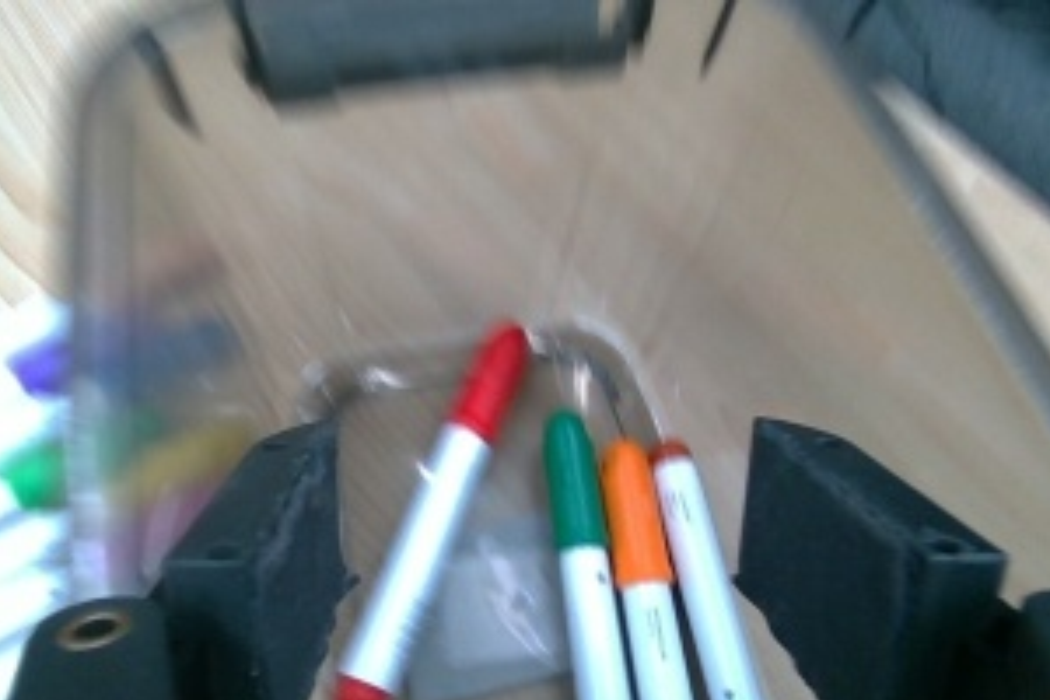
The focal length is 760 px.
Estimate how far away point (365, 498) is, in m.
0.247
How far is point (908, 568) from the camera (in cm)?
7.0
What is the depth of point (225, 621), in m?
0.069
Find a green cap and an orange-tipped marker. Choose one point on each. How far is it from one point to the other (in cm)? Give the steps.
Green cap: at (579, 530), depth ≈ 22.6 cm
Orange-tipped marker: at (642, 561), depth ≈ 22.3 cm
Offset in the image plane ≈ 2.0 cm
Depth offset = 22.6 - 22.3 = 0.3 cm
Distance = sqrt(offset in the image plane^2 + depth offset^2) = sqrt(2.0^2 + 0.3^2) = 2.0 cm
